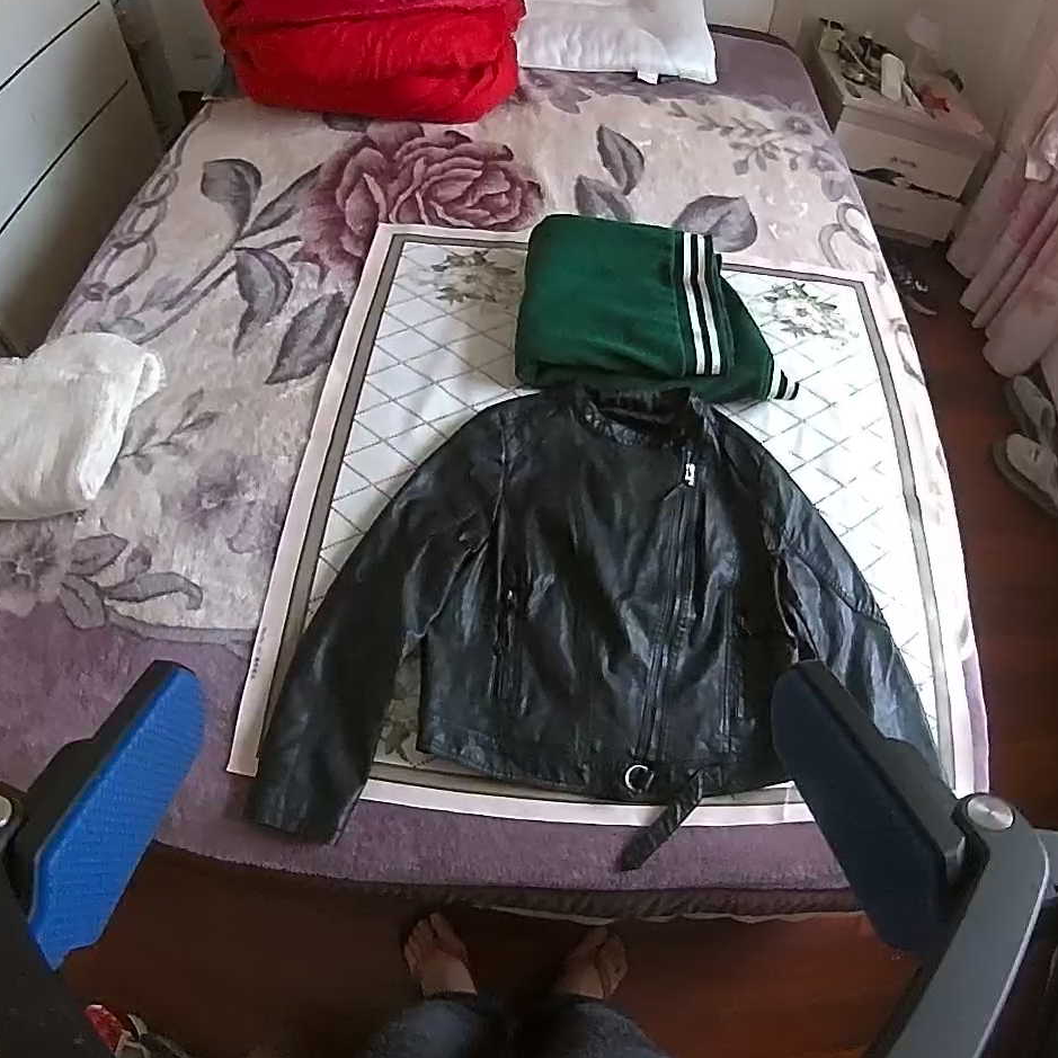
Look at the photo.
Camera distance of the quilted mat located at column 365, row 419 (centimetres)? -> 90.9 centimetres
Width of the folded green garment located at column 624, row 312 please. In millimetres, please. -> 328 millimetres
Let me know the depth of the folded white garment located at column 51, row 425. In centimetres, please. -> 82.2 centimetres
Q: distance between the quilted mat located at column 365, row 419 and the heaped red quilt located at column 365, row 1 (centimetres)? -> 83.3 centimetres
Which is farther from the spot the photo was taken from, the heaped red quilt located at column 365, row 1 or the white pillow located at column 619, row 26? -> the white pillow
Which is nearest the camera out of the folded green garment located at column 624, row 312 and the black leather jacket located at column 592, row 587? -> the black leather jacket
